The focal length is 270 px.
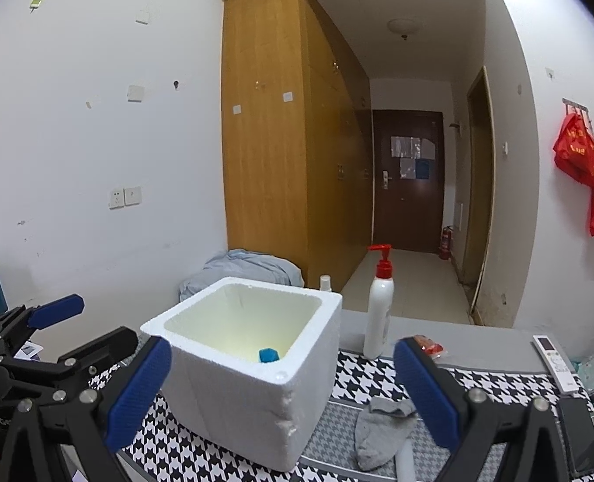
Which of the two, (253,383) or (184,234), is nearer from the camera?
(253,383)

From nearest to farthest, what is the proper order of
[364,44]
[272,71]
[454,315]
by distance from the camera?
[272,71] < [454,315] < [364,44]

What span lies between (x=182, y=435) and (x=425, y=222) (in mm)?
3886

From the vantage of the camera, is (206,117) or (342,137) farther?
(342,137)

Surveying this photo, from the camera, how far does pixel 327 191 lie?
6.090 ft

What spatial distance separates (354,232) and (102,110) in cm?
245.9

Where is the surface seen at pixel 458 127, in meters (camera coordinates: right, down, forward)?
(2.073, -1.491, 2.761)

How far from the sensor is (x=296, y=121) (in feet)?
4.685

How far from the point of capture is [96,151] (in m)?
0.891

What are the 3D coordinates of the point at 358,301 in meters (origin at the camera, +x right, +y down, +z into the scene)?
(0.538, 0.521, 2.258)

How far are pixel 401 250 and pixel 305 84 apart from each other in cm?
298.6

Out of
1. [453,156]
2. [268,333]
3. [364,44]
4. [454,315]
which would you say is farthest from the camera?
[453,156]

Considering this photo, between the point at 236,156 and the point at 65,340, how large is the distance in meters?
1.437

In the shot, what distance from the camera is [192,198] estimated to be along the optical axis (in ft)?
4.845

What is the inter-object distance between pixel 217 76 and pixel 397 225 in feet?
10.214

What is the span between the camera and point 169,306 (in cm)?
135.9

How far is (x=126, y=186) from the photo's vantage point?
1064mm

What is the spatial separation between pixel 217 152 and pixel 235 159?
0.428 feet

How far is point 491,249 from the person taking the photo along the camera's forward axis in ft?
5.337

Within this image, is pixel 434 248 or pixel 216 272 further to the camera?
pixel 434 248

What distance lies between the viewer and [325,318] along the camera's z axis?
0.272m

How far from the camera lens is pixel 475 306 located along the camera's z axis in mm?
1836

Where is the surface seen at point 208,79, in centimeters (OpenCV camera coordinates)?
(-55.1, -105.9, 143.9)
